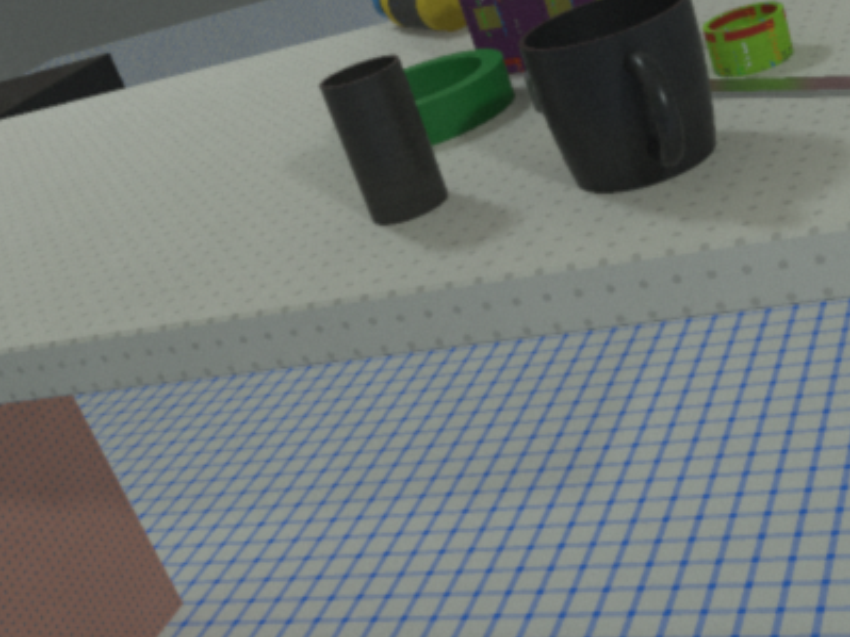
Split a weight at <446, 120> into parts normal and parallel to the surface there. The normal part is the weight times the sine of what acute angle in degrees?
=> 0°
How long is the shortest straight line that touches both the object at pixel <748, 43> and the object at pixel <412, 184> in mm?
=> 150 mm
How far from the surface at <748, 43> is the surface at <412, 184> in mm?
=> 180 mm
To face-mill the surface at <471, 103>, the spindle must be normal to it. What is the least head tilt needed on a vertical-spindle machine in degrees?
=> 90°
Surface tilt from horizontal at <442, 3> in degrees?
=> 90°
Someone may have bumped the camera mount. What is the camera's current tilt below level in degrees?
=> 23°
